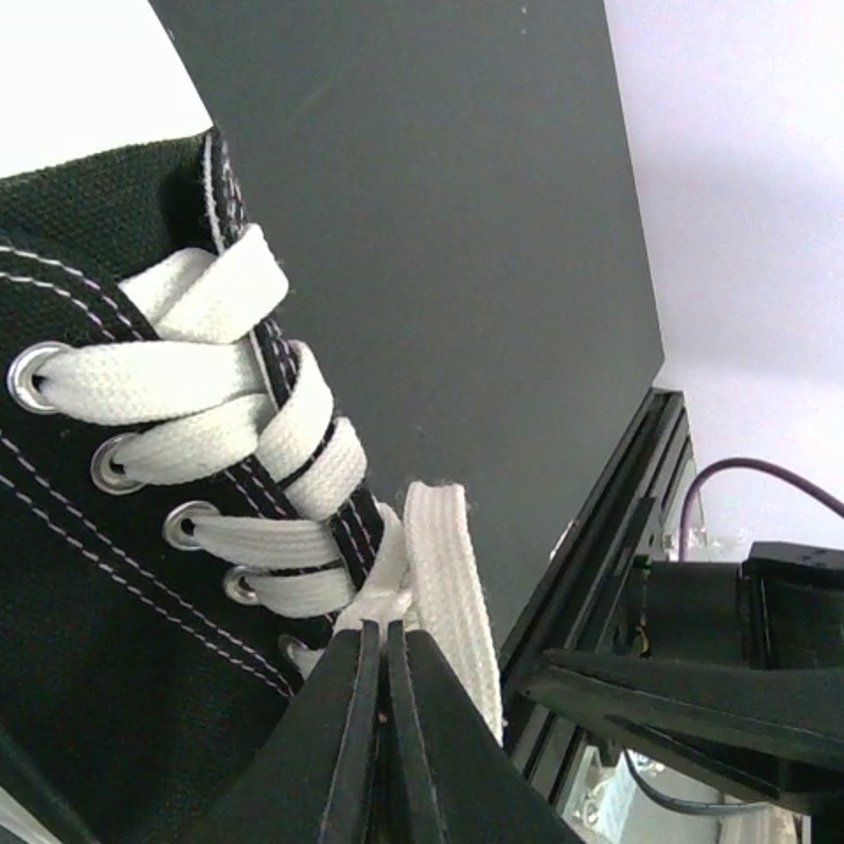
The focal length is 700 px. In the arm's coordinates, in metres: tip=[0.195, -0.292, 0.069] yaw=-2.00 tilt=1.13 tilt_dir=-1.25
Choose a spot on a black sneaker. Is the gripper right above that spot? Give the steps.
Black sneaker: at (71, 421)
Going straight down, the gripper lands at: (202, 651)
Offset right in the picture: about -0.032 m
Offset up in the picture: about 0.032 m
Picture right, in the arm's axes = (cos(yaw), sin(yaw)) = (cos(-2.00), sin(-2.00)) = (-0.416, -0.909)
Picture up, in the arm's axes = (-sin(yaw), cos(yaw)) = (0.909, -0.416)
Move = offset right * picture right + offset up * picture up = -0.032 * (-0.416, -0.909) + 0.032 * (0.909, -0.416) = (0.042, 0.016) m
Goal = tip + move = (0.195, -0.292) + (0.042, 0.016) = (0.237, -0.276) m
Length of the move = sqrt(0.042^2 + 0.016^2) = 0.045 m
Lined up (within 0.02 m)? 0.045 >= 0.02, so no
